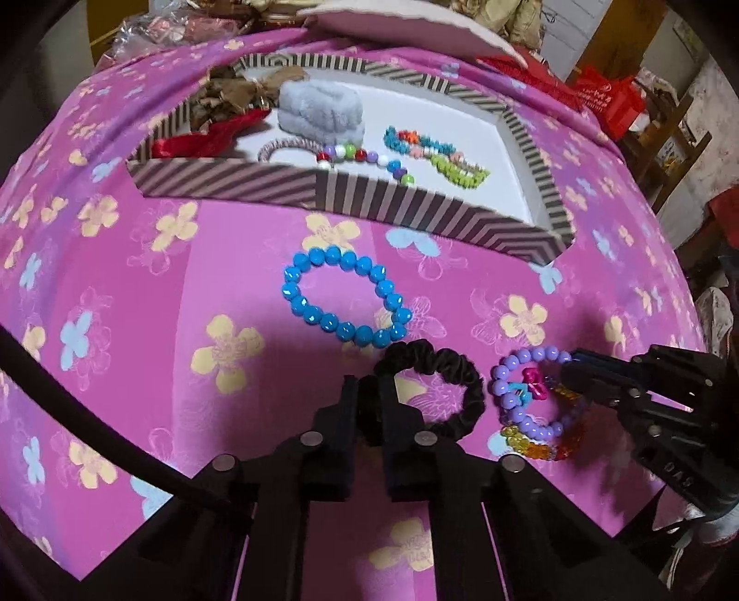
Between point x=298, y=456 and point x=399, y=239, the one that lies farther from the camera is point x=399, y=239.
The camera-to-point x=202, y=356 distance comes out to 0.127 metres.
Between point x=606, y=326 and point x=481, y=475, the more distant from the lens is point x=606, y=326.
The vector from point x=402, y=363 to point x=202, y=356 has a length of 0.104 metres.
